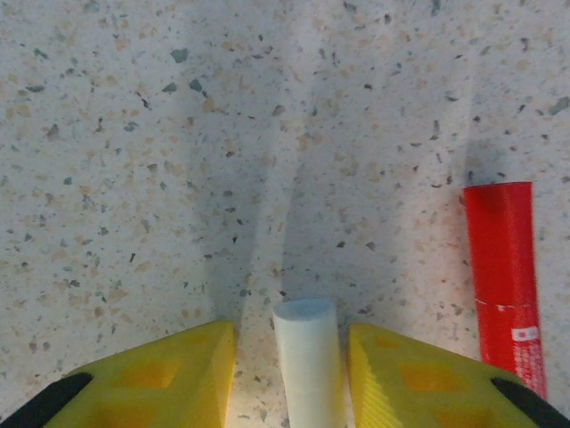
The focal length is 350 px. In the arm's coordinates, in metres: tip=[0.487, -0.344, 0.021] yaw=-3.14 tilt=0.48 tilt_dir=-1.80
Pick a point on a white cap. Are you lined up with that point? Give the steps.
White cap: pixel (305, 348)
Spot straight below the gripper: (289, 341)
Gap right in the picture ≈ 0.003 m
Gap up in the picture ≈ 0.002 m
Picture right, in the arm's axes = (cos(yaw), sin(yaw)) = (cos(-3.14), sin(-3.14)) = (-1.000, -0.002)
Picture up, in the arm's axes = (-sin(yaw), cos(yaw)) = (0.002, -1.000)
Move = gap right × picture right + gap up × picture up = 0.003 × (-1.000, -0.002) + 0.002 × (0.002, -1.000) = (-0.003, -0.002) m
New position = tip + move = (0.487, -0.344) + (-0.003, -0.002) = (0.484, -0.346) m
Distance to move = √((-0.003)² + (-0.002)²) = 0.004 m
Lined up (within 0.02 m)? 0.004 < 0.02, so yes
